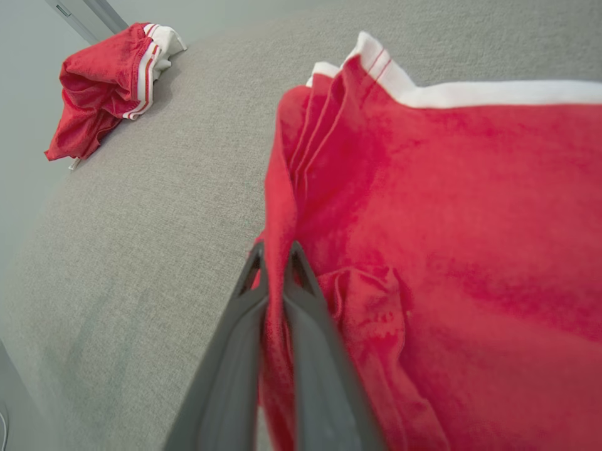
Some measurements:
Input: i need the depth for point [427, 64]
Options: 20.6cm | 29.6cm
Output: 20.6cm
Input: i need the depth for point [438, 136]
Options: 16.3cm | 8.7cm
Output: 16.3cm
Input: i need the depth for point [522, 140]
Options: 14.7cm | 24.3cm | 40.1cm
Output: 14.7cm
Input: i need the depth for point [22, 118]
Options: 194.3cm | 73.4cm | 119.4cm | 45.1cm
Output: 73.4cm
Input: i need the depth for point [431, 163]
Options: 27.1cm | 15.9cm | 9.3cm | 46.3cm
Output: 15.9cm
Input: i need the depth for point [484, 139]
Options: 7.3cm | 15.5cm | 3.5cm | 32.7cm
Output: 15.5cm
